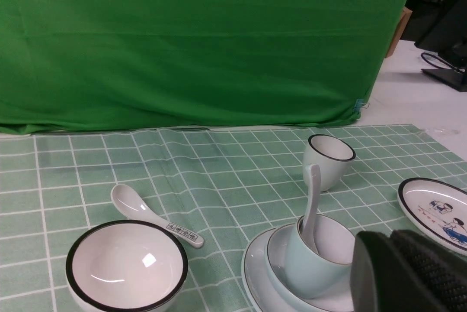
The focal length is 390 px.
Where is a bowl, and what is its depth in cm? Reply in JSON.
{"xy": [126, 262], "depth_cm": 40.8}
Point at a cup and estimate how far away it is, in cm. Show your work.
Location: (327, 153)
Edges: (305, 148), (343, 174)
Apparent size = √((343 - 305)² + (174 - 148)²) = 46 px
Actual size ≈ 7.2 cm
Distance from the camera = focal length × actual size / apparent size = 390 × 7.2 / 46 = 61.0 cm
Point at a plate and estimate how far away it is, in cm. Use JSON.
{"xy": [446, 212], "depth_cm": 67.8}
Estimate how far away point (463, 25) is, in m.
1.280
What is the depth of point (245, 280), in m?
0.434
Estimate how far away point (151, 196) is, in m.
0.541
